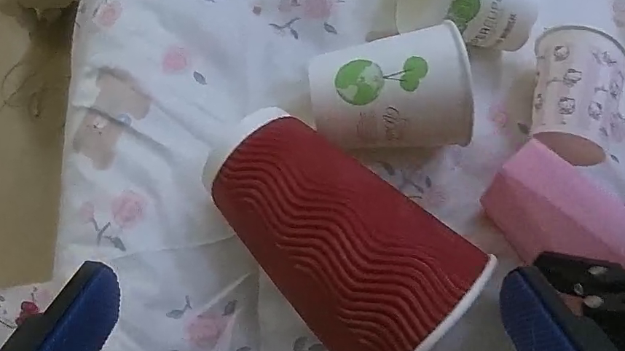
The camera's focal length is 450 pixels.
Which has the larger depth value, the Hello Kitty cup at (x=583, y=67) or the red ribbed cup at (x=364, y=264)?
The Hello Kitty cup.
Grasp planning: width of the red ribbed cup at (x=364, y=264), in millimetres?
65 millimetres.
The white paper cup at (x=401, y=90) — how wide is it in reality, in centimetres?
6 centimetres.
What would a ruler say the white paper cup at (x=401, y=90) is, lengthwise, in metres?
0.08 metres.
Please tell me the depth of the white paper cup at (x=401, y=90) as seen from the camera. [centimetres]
22 centimetres.
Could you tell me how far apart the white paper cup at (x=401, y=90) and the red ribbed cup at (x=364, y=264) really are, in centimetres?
9 centimetres.
